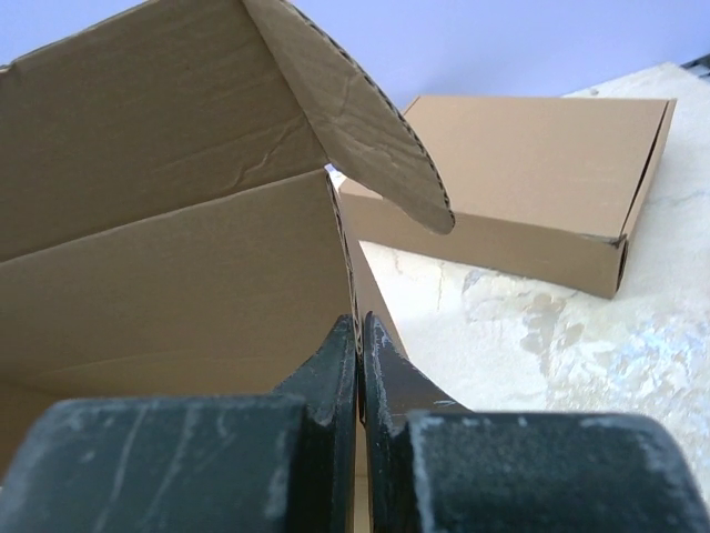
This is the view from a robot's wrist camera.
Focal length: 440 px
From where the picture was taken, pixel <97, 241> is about 0.15 metres away.
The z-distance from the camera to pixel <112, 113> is 0.12 metres.
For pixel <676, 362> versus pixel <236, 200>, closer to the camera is pixel <236, 200>.
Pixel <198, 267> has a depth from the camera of 0.16 metres.
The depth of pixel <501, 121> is 0.43 metres.
